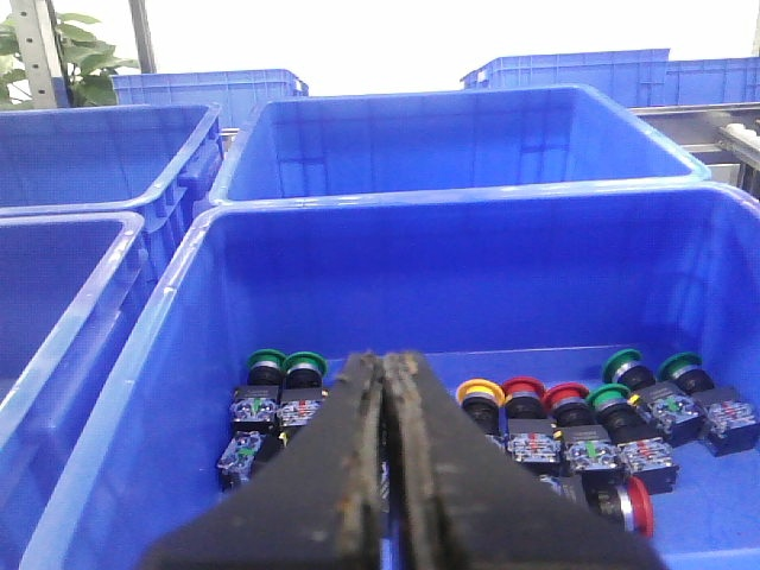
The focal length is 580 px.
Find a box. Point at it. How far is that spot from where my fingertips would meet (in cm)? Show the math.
Where the fingertips would meet: pixel (378, 427), depth ≈ 11.6 cm
Box: pixel (561, 137), depth ≈ 76.2 cm
Forward = object depth - fingertip depth = 76.2 - 11.6 = 64.6 cm
Right of the fingertips ≈ 23.4 cm
Down from the fingertips ≈ -19.4 cm
Distance = sqrt(forward^2 + right^2 + down^2) = sqrt(64.6^2 + 23.4^2 + (-19.4)^2) = 71.4 cm
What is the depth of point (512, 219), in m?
0.47
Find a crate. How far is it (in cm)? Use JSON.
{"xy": [537, 284], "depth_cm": 50.3}
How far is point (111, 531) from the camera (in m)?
0.26
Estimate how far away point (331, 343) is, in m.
0.52
